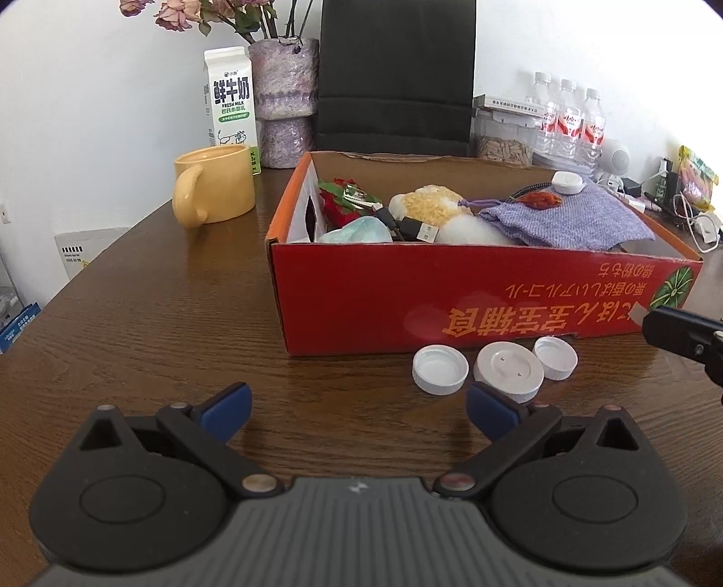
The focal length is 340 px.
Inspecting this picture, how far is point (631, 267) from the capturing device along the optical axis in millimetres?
160

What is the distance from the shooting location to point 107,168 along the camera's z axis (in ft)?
2.16

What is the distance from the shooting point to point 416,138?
50.8cm

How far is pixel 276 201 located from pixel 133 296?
0.749ft

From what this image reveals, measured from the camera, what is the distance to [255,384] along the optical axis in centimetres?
17.3

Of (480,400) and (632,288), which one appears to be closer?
(480,400)

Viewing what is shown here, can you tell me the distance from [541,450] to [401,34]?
22.69 inches

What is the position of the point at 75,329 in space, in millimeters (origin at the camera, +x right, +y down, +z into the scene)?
(-229, 22, 200)

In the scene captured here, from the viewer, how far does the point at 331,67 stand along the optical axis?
17.79 inches

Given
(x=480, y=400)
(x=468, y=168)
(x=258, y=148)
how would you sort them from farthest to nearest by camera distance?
1. (x=258, y=148)
2. (x=468, y=168)
3. (x=480, y=400)

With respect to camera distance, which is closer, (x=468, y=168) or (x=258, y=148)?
(x=468, y=168)

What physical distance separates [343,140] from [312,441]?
50.6 cm

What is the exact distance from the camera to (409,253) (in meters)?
0.15

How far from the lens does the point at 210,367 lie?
0.591ft

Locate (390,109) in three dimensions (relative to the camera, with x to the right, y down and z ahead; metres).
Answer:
(0.050, -0.314, 0.487)

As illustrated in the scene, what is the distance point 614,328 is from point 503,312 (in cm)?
11.0

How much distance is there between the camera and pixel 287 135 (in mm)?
527

